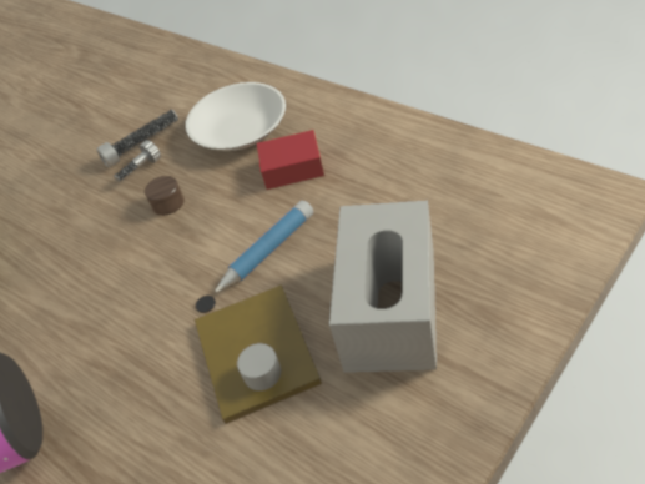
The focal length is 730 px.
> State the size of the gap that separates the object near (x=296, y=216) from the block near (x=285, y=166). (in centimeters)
3.9
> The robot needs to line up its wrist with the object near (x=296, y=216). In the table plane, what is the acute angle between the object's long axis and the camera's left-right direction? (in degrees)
48
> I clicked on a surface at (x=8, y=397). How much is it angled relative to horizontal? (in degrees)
90
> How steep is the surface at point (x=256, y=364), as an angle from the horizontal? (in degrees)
0
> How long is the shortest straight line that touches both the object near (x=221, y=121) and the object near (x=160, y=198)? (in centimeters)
4.9
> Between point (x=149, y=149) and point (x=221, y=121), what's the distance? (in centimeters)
8.7
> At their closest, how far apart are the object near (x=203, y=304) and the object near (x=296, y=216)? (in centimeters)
0.7
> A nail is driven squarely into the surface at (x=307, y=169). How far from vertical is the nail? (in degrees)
90
